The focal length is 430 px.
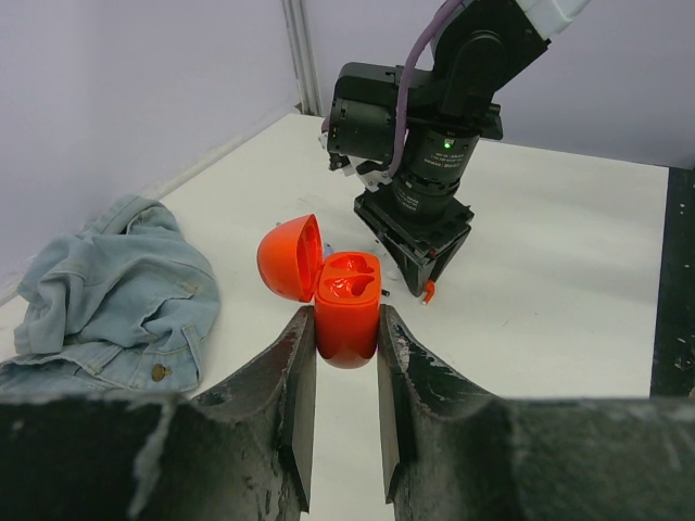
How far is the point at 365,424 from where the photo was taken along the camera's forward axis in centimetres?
36.6

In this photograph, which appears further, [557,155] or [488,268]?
[557,155]

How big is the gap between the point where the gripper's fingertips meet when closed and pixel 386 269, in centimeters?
36.6

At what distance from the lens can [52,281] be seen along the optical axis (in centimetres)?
42.1

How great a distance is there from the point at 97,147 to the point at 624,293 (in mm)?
698

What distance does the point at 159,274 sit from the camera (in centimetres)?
47.4

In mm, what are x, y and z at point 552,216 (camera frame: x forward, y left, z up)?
(556, -261, 57)

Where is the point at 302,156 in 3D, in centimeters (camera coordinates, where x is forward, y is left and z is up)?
(75.9, 9.3, 18.4)

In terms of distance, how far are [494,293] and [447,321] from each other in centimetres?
6.7

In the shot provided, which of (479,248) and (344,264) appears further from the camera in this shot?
(479,248)

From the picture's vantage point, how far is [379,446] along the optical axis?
351 millimetres

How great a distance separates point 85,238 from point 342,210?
0.324 metres

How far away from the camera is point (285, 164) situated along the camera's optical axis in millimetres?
744

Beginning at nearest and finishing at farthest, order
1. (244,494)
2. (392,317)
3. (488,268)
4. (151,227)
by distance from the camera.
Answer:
1. (244,494)
2. (392,317)
3. (488,268)
4. (151,227)

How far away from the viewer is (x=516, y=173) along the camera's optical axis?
644 mm

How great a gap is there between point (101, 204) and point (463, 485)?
0.700m

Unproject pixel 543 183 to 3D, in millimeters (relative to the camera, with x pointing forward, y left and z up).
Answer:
(616, -277, 111)

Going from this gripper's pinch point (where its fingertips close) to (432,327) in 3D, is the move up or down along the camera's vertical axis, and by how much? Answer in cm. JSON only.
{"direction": "down", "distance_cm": 5.1}

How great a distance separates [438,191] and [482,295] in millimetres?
154

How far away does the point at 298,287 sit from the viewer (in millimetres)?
123

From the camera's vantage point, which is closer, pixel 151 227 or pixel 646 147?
pixel 151 227

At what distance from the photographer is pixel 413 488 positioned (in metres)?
0.070

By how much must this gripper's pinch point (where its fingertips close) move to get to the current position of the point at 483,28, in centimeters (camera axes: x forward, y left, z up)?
(12.0, -8.5, 16.7)

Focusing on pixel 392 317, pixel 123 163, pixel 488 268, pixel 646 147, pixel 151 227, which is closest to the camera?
pixel 392 317

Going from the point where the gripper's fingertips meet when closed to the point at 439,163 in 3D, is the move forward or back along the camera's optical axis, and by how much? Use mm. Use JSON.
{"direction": "forward", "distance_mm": 193}

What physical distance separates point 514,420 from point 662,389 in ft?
1.415

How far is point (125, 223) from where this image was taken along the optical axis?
54.8 centimetres
